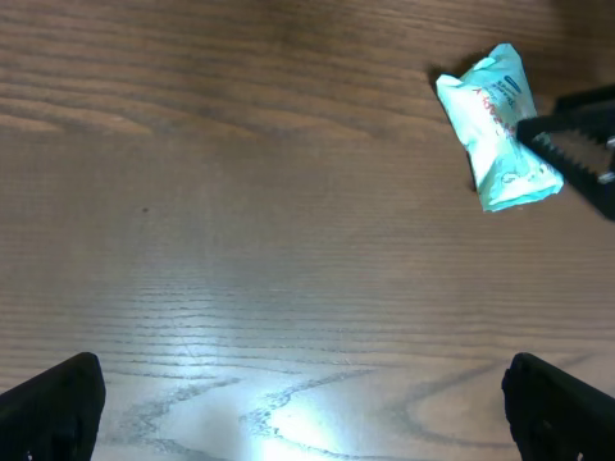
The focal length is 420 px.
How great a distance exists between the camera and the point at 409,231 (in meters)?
0.33

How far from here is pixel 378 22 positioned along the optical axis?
1.045 ft

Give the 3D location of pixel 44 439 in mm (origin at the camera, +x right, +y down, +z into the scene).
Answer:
(-51, 41, 79)

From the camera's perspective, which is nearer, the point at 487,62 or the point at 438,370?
the point at 487,62

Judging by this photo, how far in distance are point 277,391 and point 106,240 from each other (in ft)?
0.56

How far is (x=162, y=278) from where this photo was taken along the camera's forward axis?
30.3cm

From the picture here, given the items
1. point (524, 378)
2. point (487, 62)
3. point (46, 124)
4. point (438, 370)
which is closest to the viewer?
point (524, 378)

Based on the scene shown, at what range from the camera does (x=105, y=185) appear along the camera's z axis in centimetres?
29.3

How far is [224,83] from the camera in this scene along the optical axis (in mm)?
302

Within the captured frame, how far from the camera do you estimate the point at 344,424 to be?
1.088ft

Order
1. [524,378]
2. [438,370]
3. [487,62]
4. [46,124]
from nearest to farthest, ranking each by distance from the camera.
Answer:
[524,378]
[46,124]
[487,62]
[438,370]

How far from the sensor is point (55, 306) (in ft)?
0.96

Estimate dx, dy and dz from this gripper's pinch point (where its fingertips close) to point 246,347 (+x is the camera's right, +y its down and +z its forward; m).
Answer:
(-0.044, 0.055, 0.220)

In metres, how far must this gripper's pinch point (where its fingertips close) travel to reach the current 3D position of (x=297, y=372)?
0.24

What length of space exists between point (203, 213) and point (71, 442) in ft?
0.75

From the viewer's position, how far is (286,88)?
0.31m

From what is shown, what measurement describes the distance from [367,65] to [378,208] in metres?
0.11

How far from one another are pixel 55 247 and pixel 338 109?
0.750ft

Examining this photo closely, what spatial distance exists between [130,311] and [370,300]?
0.596ft

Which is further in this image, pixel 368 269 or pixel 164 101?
pixel 368 269

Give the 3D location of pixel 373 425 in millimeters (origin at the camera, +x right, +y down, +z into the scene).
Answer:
(53, 158, 336)

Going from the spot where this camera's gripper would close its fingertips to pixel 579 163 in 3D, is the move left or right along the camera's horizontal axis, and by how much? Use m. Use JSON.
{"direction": "right", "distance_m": 0.161}

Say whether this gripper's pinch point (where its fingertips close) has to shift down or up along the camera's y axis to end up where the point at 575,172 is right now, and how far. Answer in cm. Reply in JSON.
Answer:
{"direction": "up", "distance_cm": 6.8}

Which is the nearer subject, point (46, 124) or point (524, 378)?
point (524, 378)

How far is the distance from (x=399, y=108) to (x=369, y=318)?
166mm

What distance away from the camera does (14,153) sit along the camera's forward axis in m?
0.28

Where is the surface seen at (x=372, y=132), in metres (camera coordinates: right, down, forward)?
(0.050, -0.076, 0.322)
